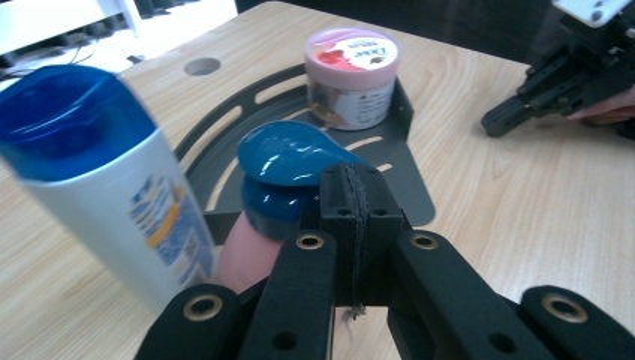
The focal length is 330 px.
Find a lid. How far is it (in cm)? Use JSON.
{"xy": [351, 56], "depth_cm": 31.2}
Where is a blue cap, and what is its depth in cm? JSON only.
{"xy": [75, 120], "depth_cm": 10.2}
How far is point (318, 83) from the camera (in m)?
0.318
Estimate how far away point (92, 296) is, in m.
0.229
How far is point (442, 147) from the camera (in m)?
0.331
